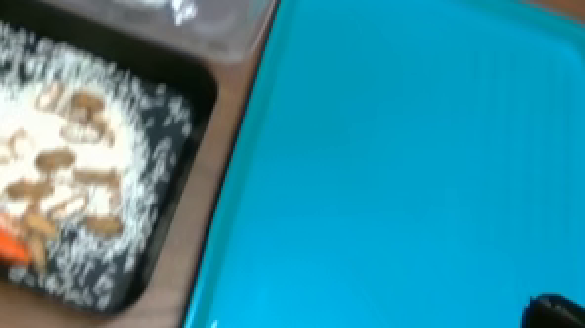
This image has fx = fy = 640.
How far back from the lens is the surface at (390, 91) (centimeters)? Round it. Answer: 54 cm
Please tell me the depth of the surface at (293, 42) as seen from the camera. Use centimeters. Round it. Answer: 53 cm
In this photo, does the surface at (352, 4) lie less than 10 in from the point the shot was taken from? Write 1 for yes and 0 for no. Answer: 0
